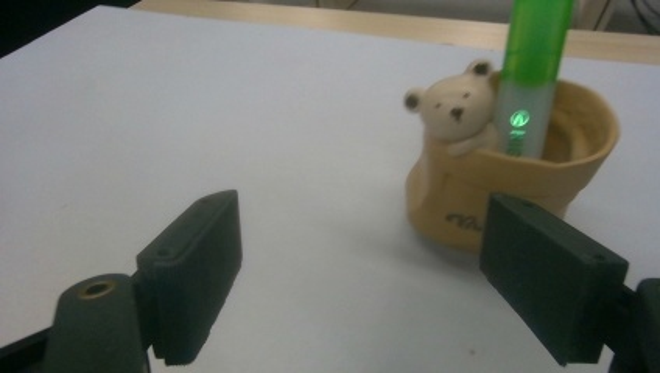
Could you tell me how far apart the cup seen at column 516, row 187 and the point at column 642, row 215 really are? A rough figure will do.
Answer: 0.13 metres.
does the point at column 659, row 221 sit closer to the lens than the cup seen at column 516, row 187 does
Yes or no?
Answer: No.
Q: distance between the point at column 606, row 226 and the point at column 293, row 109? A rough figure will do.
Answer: 0.24 metres.
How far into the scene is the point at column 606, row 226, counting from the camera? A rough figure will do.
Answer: 0.20 metres.
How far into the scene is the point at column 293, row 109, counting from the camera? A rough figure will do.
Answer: 0.30 metres.
